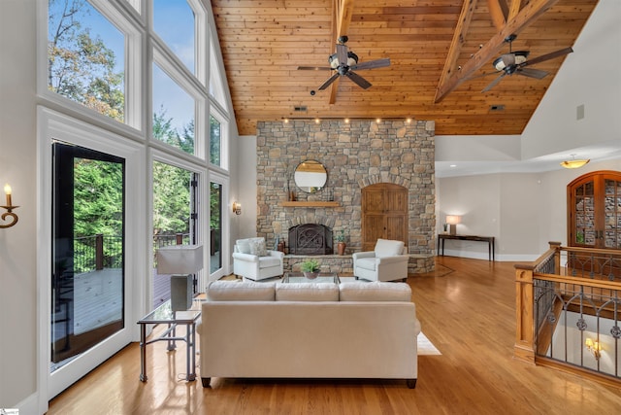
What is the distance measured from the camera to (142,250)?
3508mm

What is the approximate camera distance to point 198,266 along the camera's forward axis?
9.20 ft

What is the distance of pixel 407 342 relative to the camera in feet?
8.50

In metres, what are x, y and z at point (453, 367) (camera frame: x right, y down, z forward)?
(1.48, 1.65, 2.99)

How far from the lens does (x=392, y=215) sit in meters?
7.86

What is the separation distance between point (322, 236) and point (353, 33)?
186 inches

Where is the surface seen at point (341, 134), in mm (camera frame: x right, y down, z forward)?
(811, -1930, 7691)

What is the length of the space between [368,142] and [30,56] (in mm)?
6609

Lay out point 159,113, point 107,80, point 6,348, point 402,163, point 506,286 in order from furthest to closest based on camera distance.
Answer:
1. point 402,163
2. point 506,286
3. point 159,113
4. point 107,80
5. point 6,348

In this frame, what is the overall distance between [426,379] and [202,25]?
21.9 ft

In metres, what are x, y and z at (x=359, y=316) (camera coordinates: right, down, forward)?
(0.44, 0.97, 2.59)

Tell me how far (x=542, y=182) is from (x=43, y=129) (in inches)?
437

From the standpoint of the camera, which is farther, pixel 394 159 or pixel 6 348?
pixel 394 159

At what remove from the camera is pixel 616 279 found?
667 cm

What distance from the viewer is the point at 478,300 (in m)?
5.12

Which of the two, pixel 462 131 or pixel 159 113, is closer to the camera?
pixel 159 113

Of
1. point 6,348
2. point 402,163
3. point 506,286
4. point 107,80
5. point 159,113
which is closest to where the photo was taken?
point 6,348

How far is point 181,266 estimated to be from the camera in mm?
2738

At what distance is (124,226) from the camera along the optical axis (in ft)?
11.1

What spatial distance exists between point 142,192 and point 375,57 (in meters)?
5.42

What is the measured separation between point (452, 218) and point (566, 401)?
295 inches

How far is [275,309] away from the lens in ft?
8.52

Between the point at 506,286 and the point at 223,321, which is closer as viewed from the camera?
the point at 223,321
